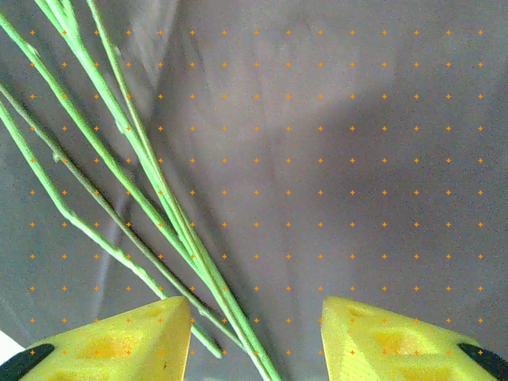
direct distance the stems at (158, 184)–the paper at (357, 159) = 10.9 cm
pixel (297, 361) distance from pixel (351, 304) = 14.9 cm
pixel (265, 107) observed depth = 14.9 cm
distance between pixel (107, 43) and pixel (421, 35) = 15.2 cm
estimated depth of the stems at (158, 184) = 17.8 cm
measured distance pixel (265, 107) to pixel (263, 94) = 0.6 cm
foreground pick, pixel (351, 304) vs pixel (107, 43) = pixel (351, 304)
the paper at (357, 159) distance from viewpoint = 14.3 cm
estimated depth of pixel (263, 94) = 14.7 cm
